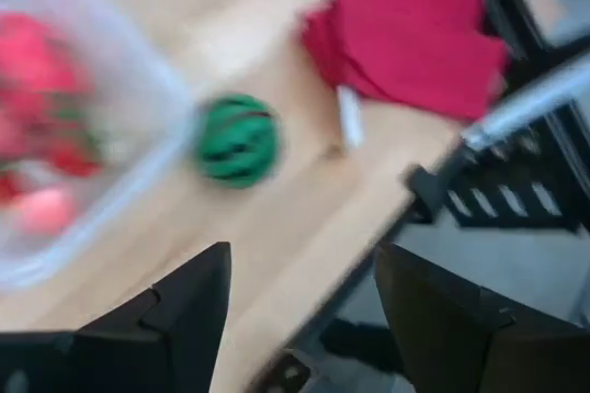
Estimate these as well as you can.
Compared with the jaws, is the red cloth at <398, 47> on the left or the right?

Right

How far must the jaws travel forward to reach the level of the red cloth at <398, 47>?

Roughly 26.2 centimetres

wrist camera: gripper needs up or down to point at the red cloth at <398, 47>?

Up

